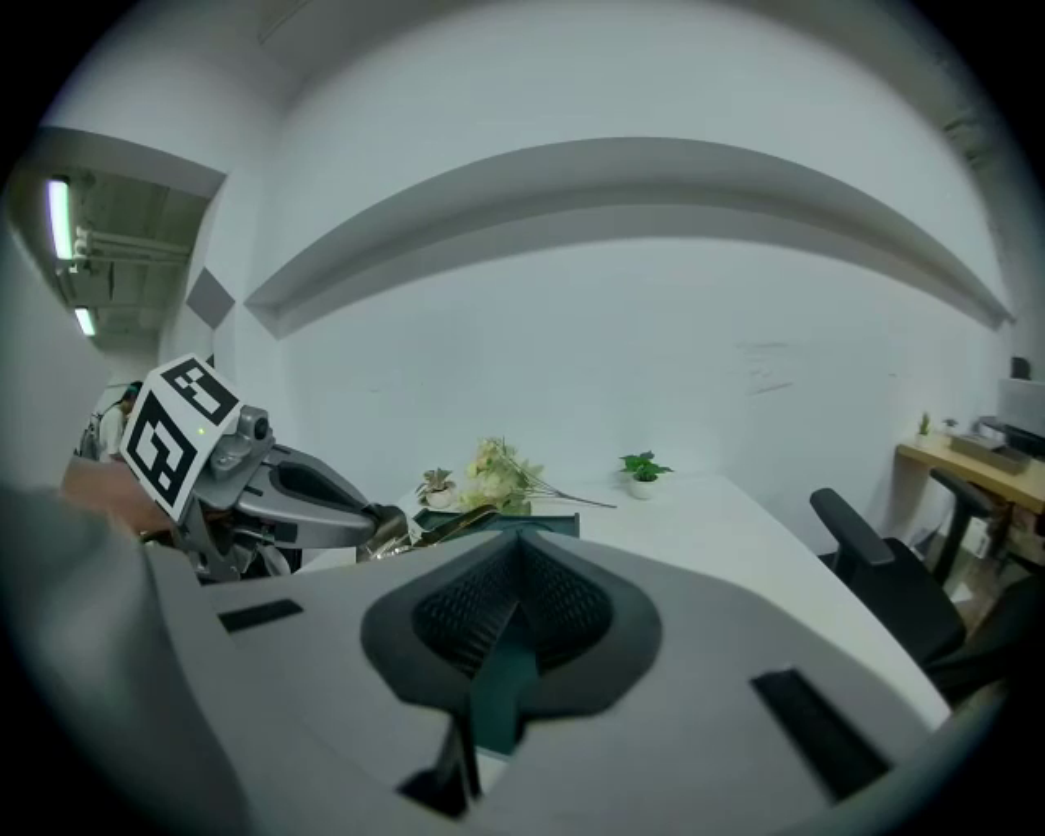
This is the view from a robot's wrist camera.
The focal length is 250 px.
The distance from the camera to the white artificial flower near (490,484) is 0.47 meters.
